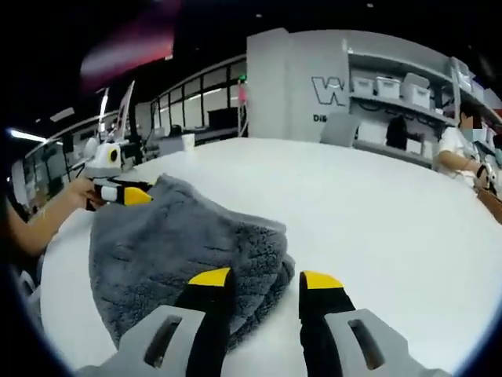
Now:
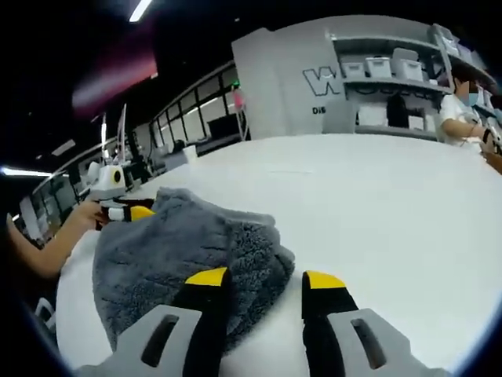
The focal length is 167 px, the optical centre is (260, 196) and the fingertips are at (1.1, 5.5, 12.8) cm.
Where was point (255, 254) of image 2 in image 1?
[268, 257]
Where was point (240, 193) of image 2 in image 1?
[239, 192]
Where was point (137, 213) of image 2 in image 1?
[132, 195]
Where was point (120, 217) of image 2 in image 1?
[113, 197]
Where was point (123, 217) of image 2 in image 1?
[116, 197]
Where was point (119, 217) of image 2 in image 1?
[112, 198]
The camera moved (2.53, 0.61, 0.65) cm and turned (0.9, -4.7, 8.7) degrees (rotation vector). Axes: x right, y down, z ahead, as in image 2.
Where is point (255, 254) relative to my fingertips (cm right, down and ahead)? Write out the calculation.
In image 1: (268, 257)
Lens distortion: small
With the camera's turn undone = (268, 257) rotated by (-0.9, 4.7, -8.7) degrees = (291, 258)
Shift in x = 291 - 255 = 36 px
Pixels from centre = 291 - 260 = 31 px
Depth = (focal length * move right - pixels from centre * move ahead) / shift = (167 * 2.53 - 31 * 0.65) / 36 = (422.51 - 20.15) / 36 = 402.36 / 36 = 11.2 cm
Right of the camera: about -0.4 cm
Down from the camera: about 4.1 cm
From the fingertips = (right, down, depth) - fingertips = (-0.4, 4.1, 11.2) - (1.1, 5.5, 12.8) = (-1.5, -1.4, -1.6) cm
Is that point where the fingertips would close? maybe
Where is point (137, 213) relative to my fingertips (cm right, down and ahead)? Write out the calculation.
In image 1: (132, 195)
Lens distortion: too large to triangulate
Depth: about 21.8 cm
Right of the camera: about -20.1 cm
Down from the camera: about 2.8 cm
From the fingertips = (right, down, depth) - fingertips = (-20.1, 2.8, 21.8) - (1.1, 5.5, 12.8) = (-21.2, -2.7, 9.0) cm
Is that point where the fingertips would close? no
